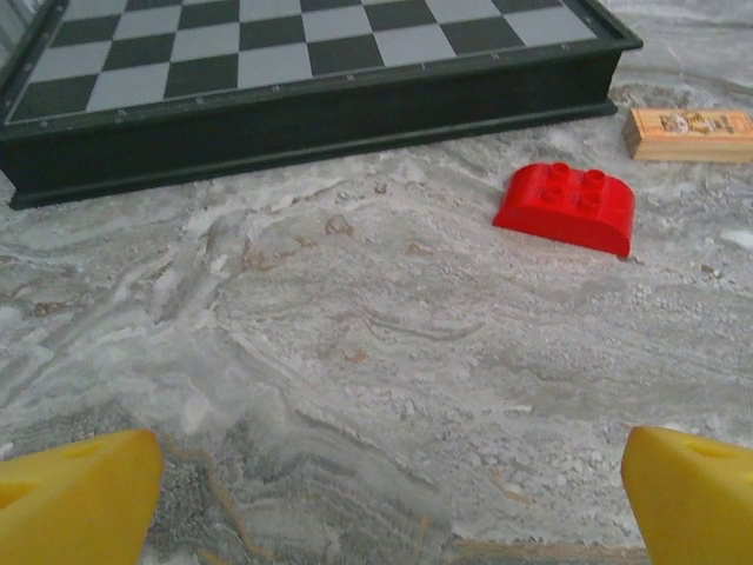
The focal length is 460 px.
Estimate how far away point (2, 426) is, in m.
0.181
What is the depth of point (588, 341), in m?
0.188
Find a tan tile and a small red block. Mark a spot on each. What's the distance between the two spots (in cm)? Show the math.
Tan tile: pixel (690, 132), depth ≈ 24.2 cm
Small red block: pixel (567, 207), depth ≈ 20.9 cm
Offset across the image ≈ 9.1 cm
Depth offset = 24.2 - 20.9 = 3.3 cm
Straight-line distance = √(offset across the image² + depth offset²) = √(9.1² + 3.3²) = 9.7 cm
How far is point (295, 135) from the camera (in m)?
0.257
